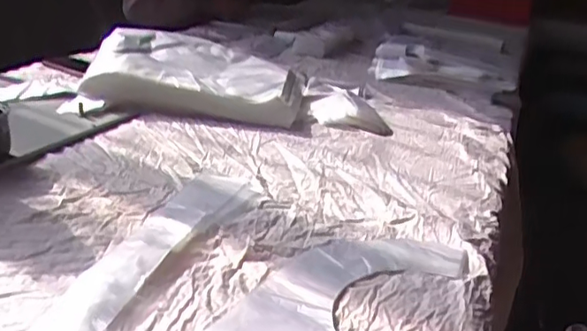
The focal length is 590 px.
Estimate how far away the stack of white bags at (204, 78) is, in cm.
110.4
